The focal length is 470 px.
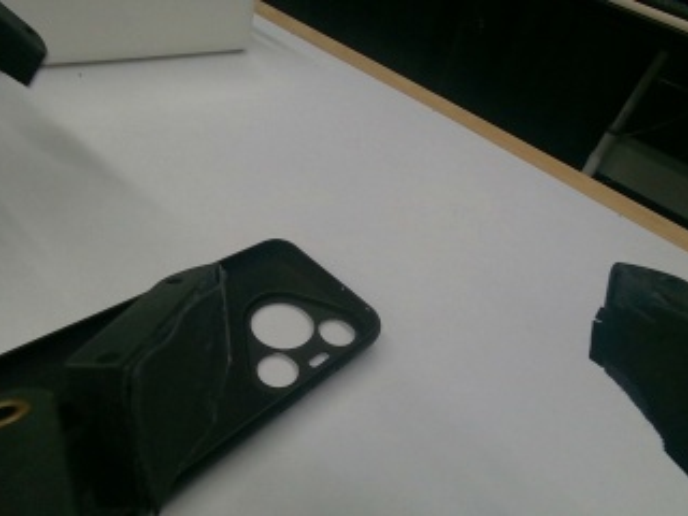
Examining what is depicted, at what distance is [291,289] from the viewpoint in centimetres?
23.6

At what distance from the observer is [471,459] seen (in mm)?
189

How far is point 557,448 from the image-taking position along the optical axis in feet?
0.661

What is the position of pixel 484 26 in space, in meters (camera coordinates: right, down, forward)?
(0.447, -0.733, 1.451)

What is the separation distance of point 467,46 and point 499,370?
1480mm

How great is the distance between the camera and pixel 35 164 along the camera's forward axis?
0.266 meters

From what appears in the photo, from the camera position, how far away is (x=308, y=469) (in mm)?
172

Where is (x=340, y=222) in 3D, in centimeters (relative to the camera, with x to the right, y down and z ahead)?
(-0.2, -2.2, 29.0)

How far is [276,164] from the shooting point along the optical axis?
0.322 m

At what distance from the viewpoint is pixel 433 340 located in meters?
0.234

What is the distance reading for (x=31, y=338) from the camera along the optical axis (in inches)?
7.37

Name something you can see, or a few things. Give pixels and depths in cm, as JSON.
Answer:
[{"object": "case", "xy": [325, 299], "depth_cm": 23.5}]

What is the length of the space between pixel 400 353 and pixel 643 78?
1.550 m

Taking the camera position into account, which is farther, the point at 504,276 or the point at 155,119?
the point at 155,119

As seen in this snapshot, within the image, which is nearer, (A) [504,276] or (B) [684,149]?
(A) [504,276]

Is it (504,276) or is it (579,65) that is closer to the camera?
(504,276)

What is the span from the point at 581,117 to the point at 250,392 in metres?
1.685

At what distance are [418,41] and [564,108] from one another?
1.829ft
